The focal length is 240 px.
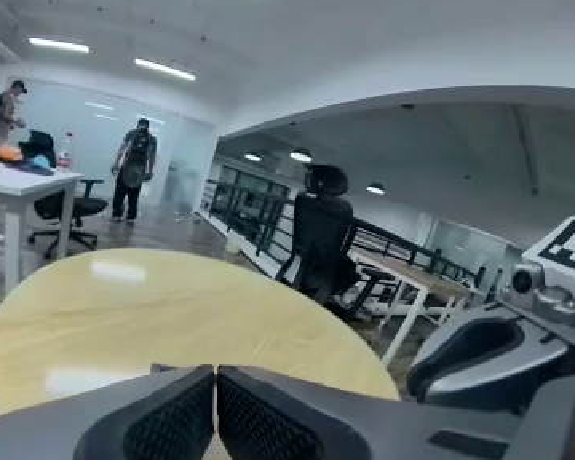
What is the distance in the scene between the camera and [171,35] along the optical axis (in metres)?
3.89

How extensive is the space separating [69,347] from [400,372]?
2.39 meters

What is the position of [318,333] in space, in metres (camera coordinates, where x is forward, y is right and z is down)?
(0.447, 0.065, 0.193)

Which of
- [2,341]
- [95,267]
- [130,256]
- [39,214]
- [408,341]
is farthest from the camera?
[408,341]

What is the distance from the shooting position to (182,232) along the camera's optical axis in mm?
3802

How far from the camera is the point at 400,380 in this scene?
1779mm

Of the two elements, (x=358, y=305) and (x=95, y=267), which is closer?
(x=95, y=267)

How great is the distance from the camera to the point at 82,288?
26.7cm

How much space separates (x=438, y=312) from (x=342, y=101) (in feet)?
13.42

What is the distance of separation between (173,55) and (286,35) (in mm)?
2801

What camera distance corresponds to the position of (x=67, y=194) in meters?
1.04

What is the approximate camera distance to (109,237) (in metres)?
2.29

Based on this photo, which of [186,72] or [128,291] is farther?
[186,72]

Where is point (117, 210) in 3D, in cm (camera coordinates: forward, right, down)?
(310.5, -257.5, -35.7)

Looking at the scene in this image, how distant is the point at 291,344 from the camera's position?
0.37 m

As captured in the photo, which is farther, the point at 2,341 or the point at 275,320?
the point at 275,320

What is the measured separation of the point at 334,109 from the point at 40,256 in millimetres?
3388

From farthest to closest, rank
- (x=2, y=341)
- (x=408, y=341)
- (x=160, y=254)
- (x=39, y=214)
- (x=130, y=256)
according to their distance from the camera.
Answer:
1. (x=408, y=341)
2. (x=39, y=214)
3. (x=160, y=254)
4. (x=130, y=256)
5. (x=2, y=341)

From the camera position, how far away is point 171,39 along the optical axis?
13.152 feet

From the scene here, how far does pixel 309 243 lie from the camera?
4.904 ft

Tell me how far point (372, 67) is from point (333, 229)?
6.619 feet

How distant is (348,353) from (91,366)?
396 mm

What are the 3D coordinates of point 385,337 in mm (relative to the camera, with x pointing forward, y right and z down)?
(2565, 1122, 1146)
